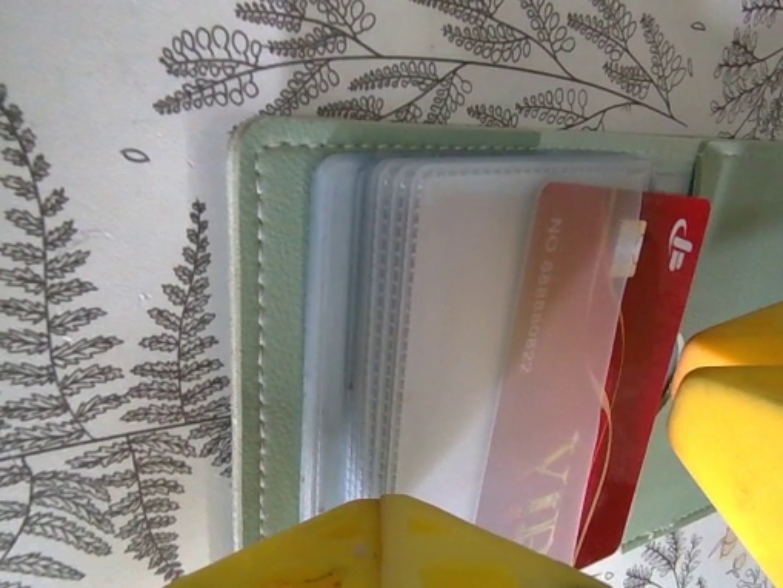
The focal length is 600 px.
**Question:** Q: in the gripper frame, how should the end effector translate to align with the card holder near (276, 153) (cm)? Tell me briefly.
**Answer:** About 1.5 cm left and 5.4 cm up.

**Question:** Quick one: in the hand's frame, is the reddish credit card near (654, 299) up or down from the tool line, and how far (cm)? Tell me briefly.
**Answer:** Jog 2.1 cm up.

**Question:** Is the reddish credit card near (654, 299) sitting left or right of the fingertips? Tell me briefly.
**Answer:** Hmm, right.

**Question:** How far past the fingertips, in the pointing direction, is the card holder near (276, 153) (cm)? Tell me briefly.
**Answer:** 1.7 cm in the pointing direction.

**Question:** What's the distance to the reddish credit card near (654, 299) from the camera position (cm)? Tell me briefly.
**Answer:** 12.1 cm or so.

